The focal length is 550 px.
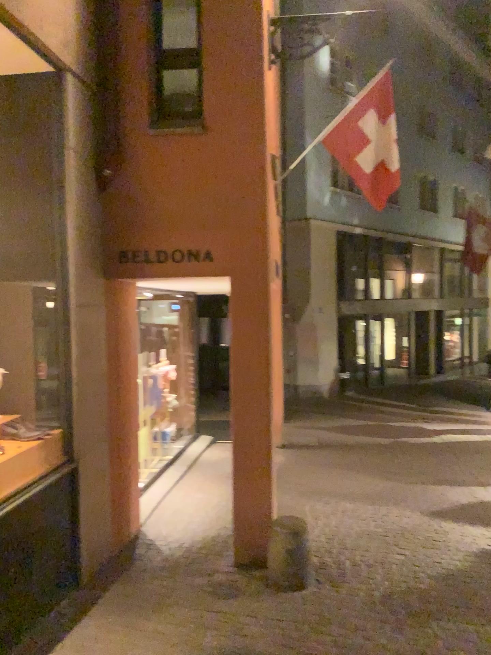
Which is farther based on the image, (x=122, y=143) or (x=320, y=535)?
(x=320, y=535)

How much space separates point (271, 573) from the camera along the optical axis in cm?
373

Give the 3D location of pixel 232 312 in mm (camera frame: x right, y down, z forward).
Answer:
(-88, -61, 4082)

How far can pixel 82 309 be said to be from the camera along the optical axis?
359cm

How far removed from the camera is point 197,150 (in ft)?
13.0

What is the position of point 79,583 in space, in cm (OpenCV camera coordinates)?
(-105, 167, 348)

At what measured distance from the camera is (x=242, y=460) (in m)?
4.11

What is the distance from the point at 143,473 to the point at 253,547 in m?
1.38

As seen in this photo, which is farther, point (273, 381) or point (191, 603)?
point (273, 381)

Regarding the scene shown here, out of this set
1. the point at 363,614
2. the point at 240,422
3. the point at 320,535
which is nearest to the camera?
the point at 363,614

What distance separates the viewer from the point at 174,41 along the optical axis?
13.5 feet

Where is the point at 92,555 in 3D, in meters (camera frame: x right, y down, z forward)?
(-1.02, 1.57, 3.66)

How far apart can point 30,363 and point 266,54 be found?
8.78 feet

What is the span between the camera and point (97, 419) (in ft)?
12.4

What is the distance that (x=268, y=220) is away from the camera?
12.8 ft

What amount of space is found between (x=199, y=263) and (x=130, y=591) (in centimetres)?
225

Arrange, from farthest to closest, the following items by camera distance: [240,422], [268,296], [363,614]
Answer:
[240,422], [268,296], [363,614]

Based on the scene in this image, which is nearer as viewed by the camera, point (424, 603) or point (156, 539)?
point (424, 603)

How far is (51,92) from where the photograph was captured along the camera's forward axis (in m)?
3.53

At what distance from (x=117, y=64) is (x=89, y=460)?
277 centimetres

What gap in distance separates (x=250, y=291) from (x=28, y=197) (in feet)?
5.31

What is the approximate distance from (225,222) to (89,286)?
1.06 m

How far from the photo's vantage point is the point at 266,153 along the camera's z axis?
3891mm
